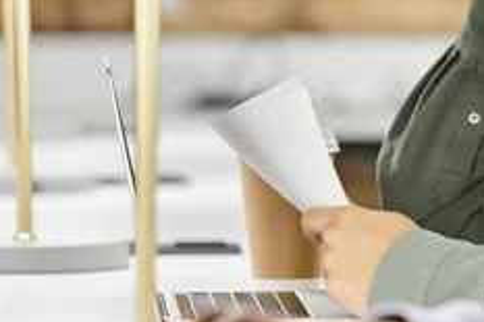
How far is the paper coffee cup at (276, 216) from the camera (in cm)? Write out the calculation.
Edges: (328, 128), (254, 278)
Real span ≈ 14.2 cm
Apparent span = √((328 - 254)² + (278 - 128)²) = 167 px
Focal length ≈ 3140 px
Depth = focal length × real span / apparent span = 3140 × 14.2 / 167 = 267.0 cm
